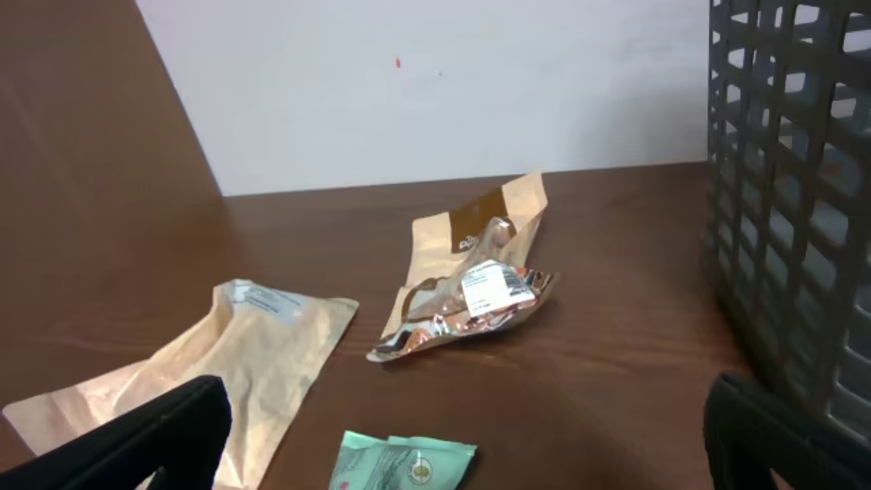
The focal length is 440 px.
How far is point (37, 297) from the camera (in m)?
0.477
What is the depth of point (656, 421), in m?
0.269
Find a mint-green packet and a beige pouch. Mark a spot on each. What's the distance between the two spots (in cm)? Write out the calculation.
Mint-green packet: pixel (413, 463), depth ≈ 23.3 cm
Beige pouch: pixel (261, 342), depth ≈ 34.8 cm
Offset in the image plane ≈ 13.2 cm
Depth offset = 34.8 − 23.3 = 11.5 cm
Total distance = √(offset in the image plane² + depth offset²) = √(13.2² + 11.5²) = 17.5 cm
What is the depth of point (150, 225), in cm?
61.0
